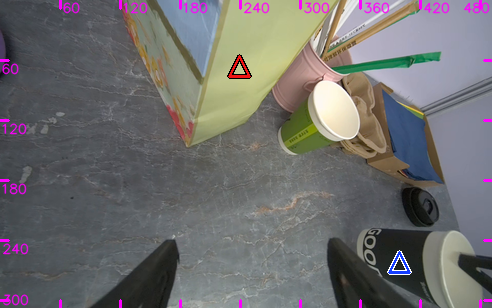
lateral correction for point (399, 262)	Right
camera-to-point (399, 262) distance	0.231m
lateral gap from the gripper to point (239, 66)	Left: 0.005m
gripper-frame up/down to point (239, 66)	Up: 0.082m
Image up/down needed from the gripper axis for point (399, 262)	Down
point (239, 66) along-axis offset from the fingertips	0.094m
